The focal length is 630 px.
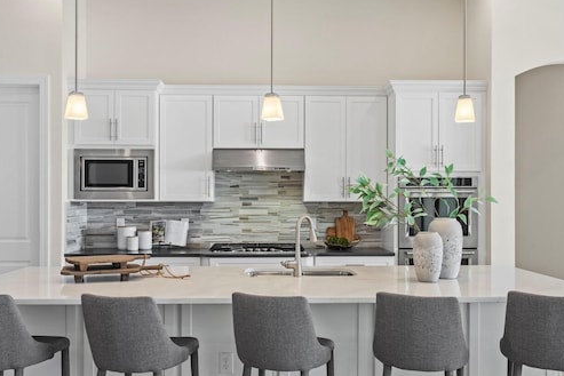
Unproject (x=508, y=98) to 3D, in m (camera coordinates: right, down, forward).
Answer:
(1.92, -0.76, 5.33)

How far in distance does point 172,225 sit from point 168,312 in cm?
244

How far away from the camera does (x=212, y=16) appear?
19.4 ft

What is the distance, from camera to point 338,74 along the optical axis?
5.97 m

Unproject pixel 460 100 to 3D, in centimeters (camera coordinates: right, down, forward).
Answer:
(110, -54, 387)

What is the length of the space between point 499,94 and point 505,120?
227 mm

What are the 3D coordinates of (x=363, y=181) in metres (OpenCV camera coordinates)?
(0.45, -0.04, 3.46)

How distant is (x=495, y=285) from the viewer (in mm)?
3340

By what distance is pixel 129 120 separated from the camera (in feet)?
17.7

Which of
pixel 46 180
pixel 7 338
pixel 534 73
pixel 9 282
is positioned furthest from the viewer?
pixel 534 73

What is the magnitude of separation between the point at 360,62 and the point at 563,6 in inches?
70.4

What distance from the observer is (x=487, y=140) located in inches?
211

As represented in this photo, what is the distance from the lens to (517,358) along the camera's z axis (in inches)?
113

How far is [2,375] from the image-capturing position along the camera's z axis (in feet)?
9.86

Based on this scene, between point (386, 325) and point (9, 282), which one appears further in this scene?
point (9, 282)

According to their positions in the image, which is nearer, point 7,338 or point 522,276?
point 7,338

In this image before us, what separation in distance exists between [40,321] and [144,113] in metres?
2.50

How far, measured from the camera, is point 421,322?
9.09 ft

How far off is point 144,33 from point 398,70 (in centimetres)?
243

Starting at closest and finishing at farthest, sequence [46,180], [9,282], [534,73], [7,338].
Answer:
[7,338], [9,282], [46,180], [534,73]

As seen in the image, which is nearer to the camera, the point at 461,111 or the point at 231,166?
the point at 461,111

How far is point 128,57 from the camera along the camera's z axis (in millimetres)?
5864

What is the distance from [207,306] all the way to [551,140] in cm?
455
